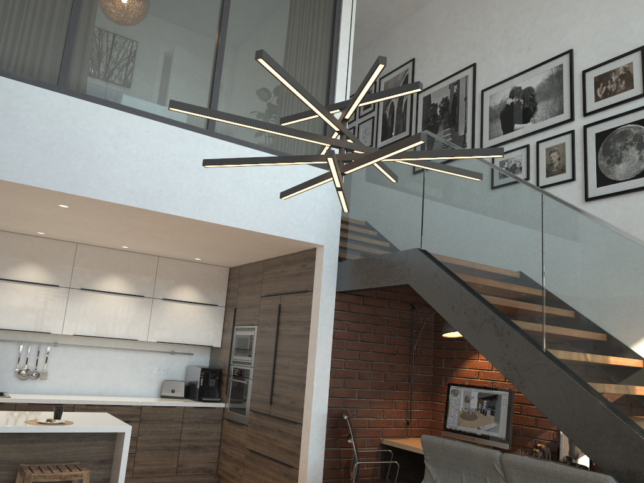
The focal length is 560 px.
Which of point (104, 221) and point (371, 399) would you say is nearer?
point (104, 221)

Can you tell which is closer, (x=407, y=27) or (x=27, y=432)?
(x=27, y=432)

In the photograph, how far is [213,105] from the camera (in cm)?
460

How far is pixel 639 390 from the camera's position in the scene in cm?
269

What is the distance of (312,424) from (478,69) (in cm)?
382

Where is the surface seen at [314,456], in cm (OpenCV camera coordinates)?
(-7, 179, 464)

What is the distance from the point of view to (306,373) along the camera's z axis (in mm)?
4864

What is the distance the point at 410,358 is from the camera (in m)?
5.35

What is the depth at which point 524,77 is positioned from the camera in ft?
16.8

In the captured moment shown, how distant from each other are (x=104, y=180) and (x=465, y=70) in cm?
379

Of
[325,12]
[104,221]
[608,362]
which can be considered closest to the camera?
[608,362]

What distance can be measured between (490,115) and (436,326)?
6.99ft

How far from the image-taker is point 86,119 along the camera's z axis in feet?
13.2

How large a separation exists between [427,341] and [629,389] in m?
2.81

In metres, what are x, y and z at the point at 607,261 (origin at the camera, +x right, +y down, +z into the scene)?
(1.51, 0.10, 2.95)

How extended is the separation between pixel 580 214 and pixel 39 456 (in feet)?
12.4

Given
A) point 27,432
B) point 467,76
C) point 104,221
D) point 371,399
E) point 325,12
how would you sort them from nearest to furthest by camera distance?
point 27,432 < point 104,221 < point 371,399 < point 325,12 < point 467,76

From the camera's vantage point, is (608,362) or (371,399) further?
(371,399)

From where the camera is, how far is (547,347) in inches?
124

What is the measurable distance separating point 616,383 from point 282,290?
3297mm

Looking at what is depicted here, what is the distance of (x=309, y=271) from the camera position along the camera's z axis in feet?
16.8

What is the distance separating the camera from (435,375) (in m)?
5.45

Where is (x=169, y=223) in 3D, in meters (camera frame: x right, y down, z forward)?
(-1.25, -0.15, 4.58)
